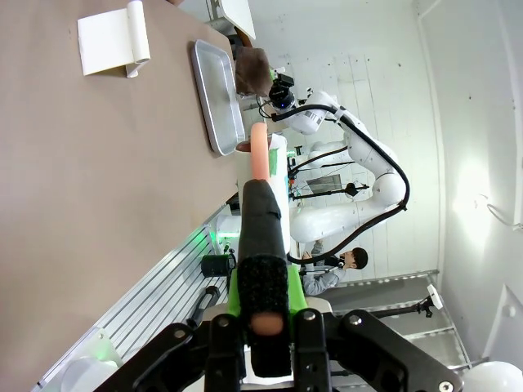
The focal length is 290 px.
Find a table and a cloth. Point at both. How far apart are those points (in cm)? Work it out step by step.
Table: at (91, 180), depth ≈ 38.2 cm
Cloth: at (253, 70), depth ≈ 79.0 cm
Difference across the image ≈ 42.5 cm
Depth difference = 79.0 − 38.2 = 40.8 cm
Total distance = √(difference across the image² + depth difference²) = √(42.5² + 40.8²) = 58.9 cm
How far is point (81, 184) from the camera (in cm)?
36.1
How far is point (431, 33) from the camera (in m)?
2.711
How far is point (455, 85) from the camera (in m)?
2.562
